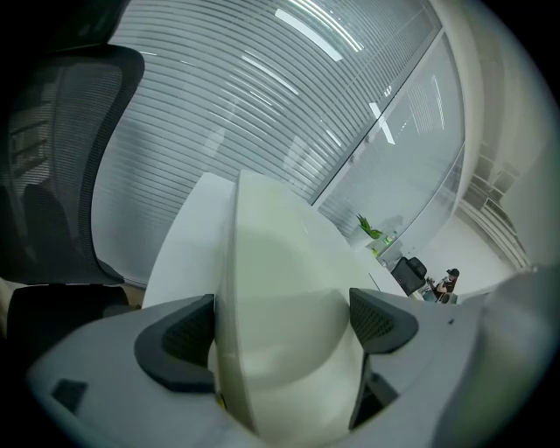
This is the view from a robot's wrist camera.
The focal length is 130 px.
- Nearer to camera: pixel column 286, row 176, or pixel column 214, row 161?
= pixel column 214, row 161
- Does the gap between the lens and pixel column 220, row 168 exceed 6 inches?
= yes
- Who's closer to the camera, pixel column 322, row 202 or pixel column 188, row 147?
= pixel column 188, row 147
